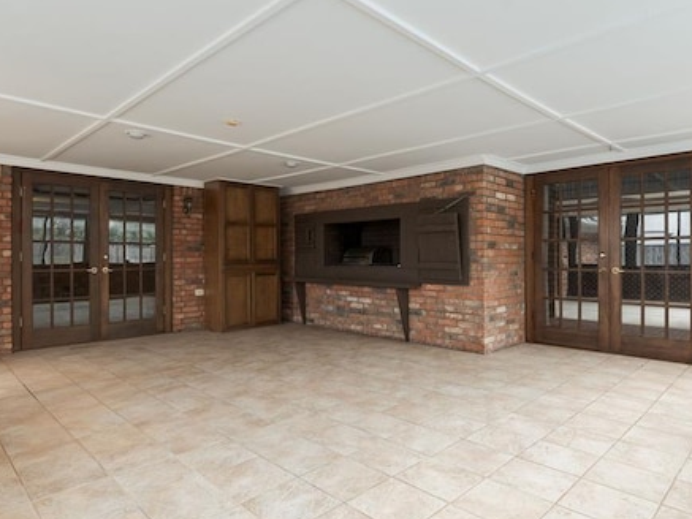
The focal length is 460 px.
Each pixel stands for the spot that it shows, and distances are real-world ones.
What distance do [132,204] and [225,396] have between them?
392 cm

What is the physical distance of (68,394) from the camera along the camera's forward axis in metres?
3.79

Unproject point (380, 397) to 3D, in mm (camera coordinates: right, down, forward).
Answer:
(280, 1113, 3701)

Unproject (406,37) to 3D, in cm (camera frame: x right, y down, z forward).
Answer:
(32, -120, 246)

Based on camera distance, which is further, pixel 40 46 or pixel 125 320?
pixel 125 320

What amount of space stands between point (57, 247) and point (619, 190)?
683cm

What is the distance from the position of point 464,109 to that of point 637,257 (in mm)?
2954

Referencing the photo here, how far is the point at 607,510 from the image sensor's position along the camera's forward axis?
211 centimetres

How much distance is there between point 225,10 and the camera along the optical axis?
86.1 inches

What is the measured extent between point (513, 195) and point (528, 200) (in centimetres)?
27

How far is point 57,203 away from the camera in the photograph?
19.1 ft

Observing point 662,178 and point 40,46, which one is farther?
point 662,178

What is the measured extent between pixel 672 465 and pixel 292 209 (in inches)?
248

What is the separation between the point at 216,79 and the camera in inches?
119

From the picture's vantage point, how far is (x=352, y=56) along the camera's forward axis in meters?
2.67

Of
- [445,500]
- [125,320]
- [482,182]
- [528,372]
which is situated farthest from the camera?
[125,320]

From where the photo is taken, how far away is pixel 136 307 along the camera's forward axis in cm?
656

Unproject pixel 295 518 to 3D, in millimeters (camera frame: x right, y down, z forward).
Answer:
(-224, 1141, 2031)

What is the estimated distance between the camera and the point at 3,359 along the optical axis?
16.7 feet

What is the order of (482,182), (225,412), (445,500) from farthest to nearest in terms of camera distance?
1. (482,182)
2. (225,412)
3. (445,500)

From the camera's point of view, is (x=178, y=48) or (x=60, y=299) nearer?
(x=178, y=48)

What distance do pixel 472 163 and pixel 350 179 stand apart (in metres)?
1.96

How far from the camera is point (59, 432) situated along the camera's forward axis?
2.99 m
